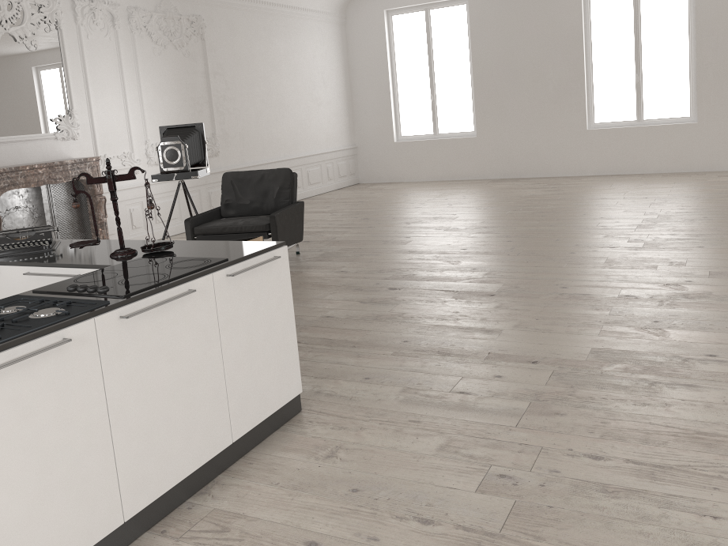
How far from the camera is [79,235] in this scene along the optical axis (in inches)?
324

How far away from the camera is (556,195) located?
10415mm

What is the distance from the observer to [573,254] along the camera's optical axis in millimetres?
6566

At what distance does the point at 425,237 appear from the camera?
8.03 meters

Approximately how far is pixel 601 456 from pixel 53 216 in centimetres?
702

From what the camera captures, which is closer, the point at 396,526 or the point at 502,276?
the point at 396,526

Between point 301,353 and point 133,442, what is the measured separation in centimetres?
195

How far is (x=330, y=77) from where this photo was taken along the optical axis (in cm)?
1350

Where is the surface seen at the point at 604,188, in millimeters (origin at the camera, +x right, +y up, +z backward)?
(3702, 1304, -10718)

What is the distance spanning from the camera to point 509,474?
288cm

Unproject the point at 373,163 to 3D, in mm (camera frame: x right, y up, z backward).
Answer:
(198, 2272, -14430)

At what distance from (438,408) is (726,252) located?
3908mm

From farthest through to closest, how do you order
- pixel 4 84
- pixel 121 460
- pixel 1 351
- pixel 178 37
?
1. pixel 178 37
2. pixel 4 84
3. pixel 121 460
4. pixel 1 351

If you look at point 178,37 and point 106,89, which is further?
point 178,37

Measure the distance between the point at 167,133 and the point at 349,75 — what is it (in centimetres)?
723

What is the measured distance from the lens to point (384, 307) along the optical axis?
536 cm

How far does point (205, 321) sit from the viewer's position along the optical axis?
2930 mm

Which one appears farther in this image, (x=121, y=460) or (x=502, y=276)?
(x=502, y=276)

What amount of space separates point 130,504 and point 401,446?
117 cm

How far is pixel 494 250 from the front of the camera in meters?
7.00

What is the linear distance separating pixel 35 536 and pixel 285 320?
4.89ft

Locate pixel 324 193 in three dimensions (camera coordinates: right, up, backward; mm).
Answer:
(-764, 1543, -13421)

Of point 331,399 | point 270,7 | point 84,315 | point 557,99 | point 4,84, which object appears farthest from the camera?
point 557,99
